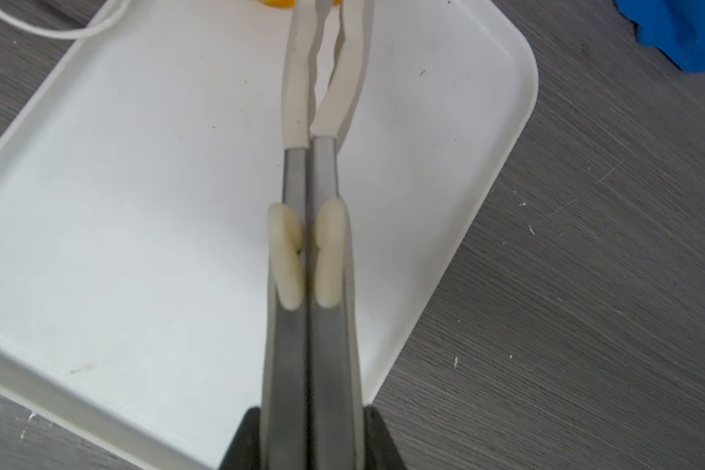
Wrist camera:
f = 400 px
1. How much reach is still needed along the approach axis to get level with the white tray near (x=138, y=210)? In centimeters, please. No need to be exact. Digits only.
12
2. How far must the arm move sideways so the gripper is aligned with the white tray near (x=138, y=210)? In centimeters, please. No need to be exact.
left 9
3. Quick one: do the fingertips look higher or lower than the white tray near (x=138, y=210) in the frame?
lower
